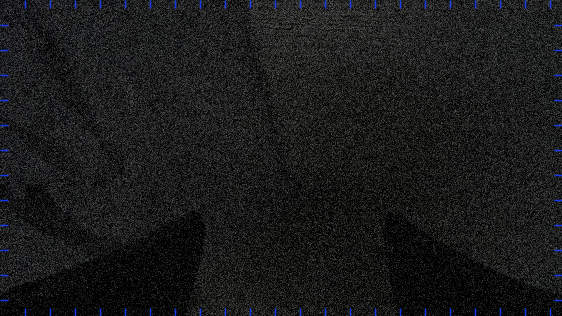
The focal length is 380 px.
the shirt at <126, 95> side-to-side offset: Left by 88 mm
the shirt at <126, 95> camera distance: 193 mm
